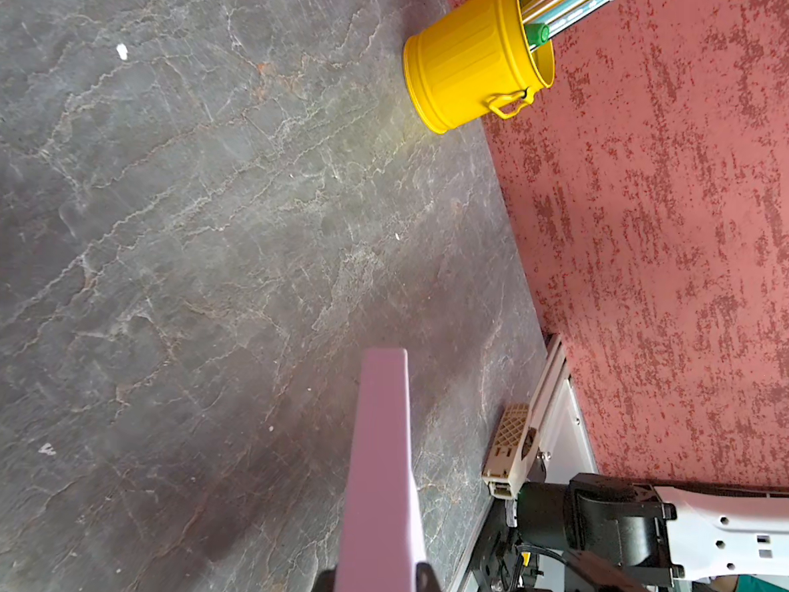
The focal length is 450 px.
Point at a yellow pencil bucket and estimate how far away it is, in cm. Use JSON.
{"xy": [472, 69], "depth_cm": 40.6}
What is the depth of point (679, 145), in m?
0.54
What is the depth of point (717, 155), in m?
0.53
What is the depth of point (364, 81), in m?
0.39
